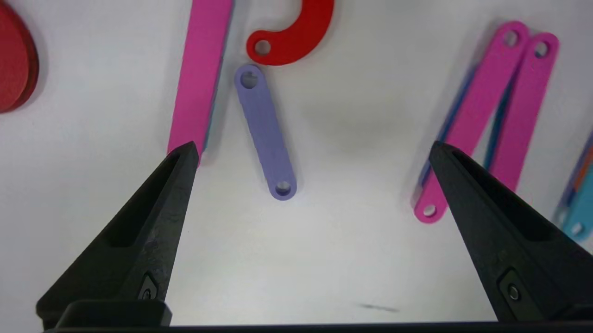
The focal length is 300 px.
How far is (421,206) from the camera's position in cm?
19.6

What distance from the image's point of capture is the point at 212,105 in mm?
176

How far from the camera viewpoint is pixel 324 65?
0.180m

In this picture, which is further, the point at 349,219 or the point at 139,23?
the point at 349,219

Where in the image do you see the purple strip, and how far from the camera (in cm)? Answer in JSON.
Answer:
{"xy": [265, 132], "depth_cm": 18.5}

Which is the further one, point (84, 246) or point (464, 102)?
point (84, 246)

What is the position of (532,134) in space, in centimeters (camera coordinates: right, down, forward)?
(14.9, -1.9, 18.5)

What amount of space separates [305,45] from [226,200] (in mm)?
111

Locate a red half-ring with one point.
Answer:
(297,34)

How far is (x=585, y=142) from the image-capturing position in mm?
200

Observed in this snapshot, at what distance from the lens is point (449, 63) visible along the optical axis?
18.2cm

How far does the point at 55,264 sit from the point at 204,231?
11.0cm

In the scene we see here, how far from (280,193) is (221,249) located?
6.1 cm

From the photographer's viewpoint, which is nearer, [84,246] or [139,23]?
[139,23]

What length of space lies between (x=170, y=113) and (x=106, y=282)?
0.135 m

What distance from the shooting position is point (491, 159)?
0.637ft

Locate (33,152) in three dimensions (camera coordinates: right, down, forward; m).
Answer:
(-0.166, -0.008, 0.188)

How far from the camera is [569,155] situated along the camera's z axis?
20.2cm

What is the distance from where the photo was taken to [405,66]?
18.2 cm
